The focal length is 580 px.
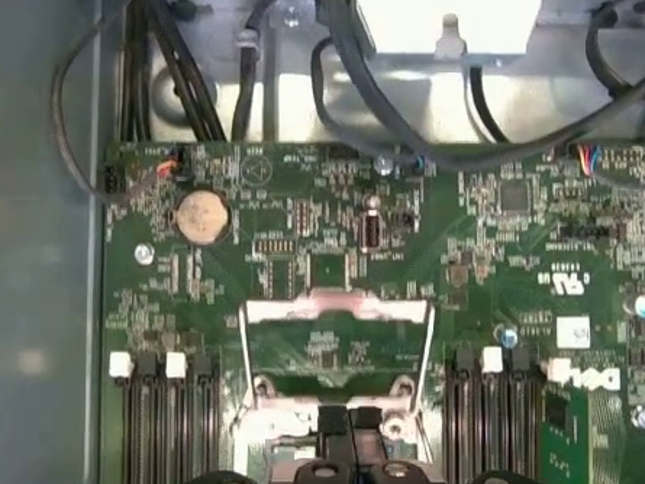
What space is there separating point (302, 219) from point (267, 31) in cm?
8.4

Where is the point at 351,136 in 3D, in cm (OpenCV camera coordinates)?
(1.2, -4.3, 23.1)

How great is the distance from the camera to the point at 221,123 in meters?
0.241

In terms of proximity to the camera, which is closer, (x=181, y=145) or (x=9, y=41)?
(x=9, y=41)

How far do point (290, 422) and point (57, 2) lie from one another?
170mm

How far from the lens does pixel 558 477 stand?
0.686 ft

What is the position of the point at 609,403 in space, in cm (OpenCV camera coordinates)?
(11.2, 6.3, 22.8)

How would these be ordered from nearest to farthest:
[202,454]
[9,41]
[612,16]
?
[9,41]
[202,454]
[612,16]

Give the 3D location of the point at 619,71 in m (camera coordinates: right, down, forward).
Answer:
(0.127, -0.073, 0.242)

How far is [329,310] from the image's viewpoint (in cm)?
21.9

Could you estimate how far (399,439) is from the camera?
0.222m

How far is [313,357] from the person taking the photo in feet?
0.743

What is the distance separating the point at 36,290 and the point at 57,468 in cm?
6.4

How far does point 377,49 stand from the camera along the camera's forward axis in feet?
0.477

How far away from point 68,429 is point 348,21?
6.58 inches

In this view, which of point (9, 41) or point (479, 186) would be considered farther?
point (479, 186)

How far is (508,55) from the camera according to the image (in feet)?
0.488

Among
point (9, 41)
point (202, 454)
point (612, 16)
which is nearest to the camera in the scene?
point (9, 41)

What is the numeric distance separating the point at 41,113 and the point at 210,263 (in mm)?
82

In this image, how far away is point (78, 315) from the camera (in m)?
0.212

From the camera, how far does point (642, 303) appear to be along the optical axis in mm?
219

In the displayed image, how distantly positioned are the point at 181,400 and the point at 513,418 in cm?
12.7
